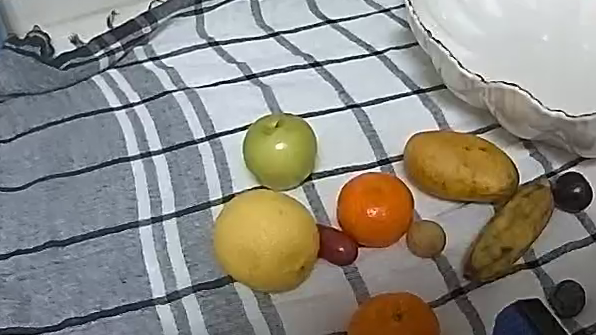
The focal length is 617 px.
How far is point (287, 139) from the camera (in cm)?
38.4
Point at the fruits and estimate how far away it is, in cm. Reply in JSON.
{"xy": [375, 208], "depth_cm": 34.7}
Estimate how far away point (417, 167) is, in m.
0.374
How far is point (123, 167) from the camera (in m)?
0.437
